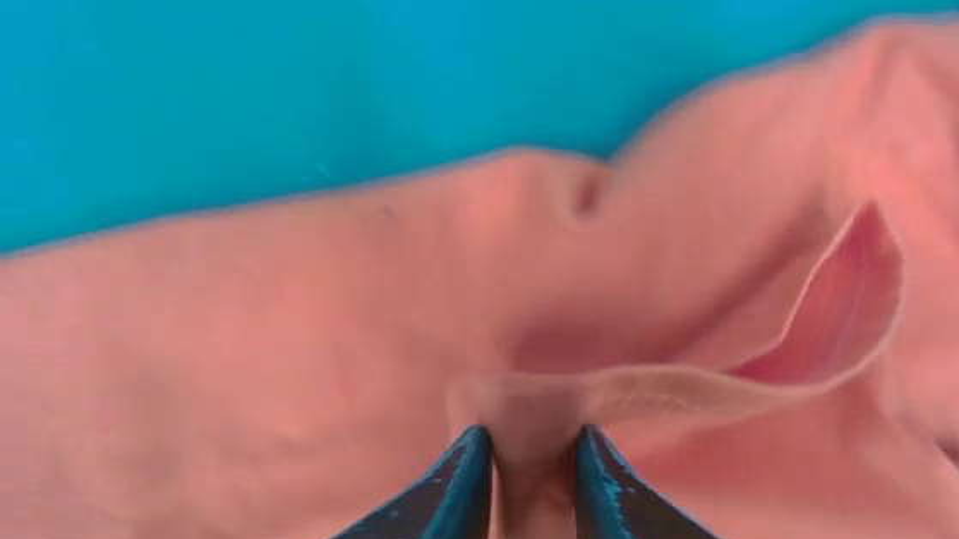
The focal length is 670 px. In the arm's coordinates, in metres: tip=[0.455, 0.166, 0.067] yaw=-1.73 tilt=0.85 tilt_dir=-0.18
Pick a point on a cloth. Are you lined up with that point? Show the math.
Cloth: pixel (814, 299)
Where the gripper would land if it went straight down: (532, 438)
Offset right in the image ≈ 0.075 m
Offset up in the image ≈ 0.033 m
Image right, in the arm's axes = (cos(yaw), sin(yaw)) = (cos(-1.73), sin(-1.73)) = (-0.159, -0.987)
Image up, in the arm's axes = (-sin(yaw), cos(yaw)) = (0.987, -0.159)
Move = offset right × image right + offset up × image up = 0.075 × (-0.159, -0.987) + 0.033 × (0.987, -0.159) = (0.021, -0.079) m
Target = tip + move = (0.455, 0.166) + (0.021, -0.079) = (0.476, 0.087) m
Length of the move = √(0.021² + (-0.079)²) = 0.082 m
Lined up (within 0.02 m)? 0.082 ≥ 0.02, so no
